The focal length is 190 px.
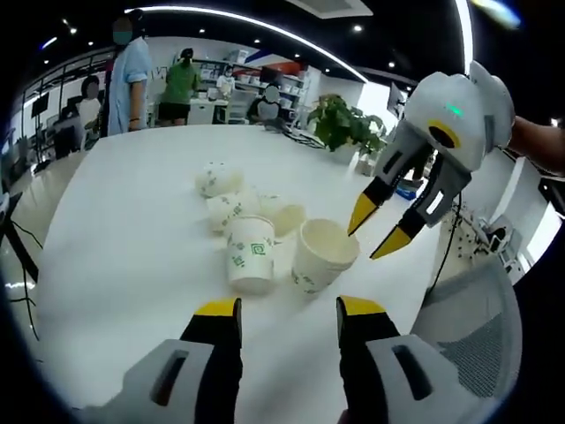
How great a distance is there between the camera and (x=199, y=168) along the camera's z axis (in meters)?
0.477

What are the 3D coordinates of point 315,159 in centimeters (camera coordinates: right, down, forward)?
(12.5, -23.7, 80.0)

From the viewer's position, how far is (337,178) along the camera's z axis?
26.22 inches

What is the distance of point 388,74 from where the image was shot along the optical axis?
137.08 inches

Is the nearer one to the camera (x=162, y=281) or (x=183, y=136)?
(x=162, y=281)

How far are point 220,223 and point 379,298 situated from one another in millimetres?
286

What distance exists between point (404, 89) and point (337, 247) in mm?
6009

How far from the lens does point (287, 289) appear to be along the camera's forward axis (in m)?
0.247

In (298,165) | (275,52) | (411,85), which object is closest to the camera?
(298,165)

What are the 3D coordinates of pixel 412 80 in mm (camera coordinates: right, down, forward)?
(3259, -3437, 3111)

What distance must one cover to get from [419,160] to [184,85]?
7.812 feet

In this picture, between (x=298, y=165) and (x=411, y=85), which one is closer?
(x=298, y=165)

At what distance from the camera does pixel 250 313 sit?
20.4 cm

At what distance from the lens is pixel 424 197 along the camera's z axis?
140 millimetres

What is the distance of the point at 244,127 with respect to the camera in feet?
3.414

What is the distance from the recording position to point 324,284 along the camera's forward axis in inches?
8.55

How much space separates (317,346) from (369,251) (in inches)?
9.34
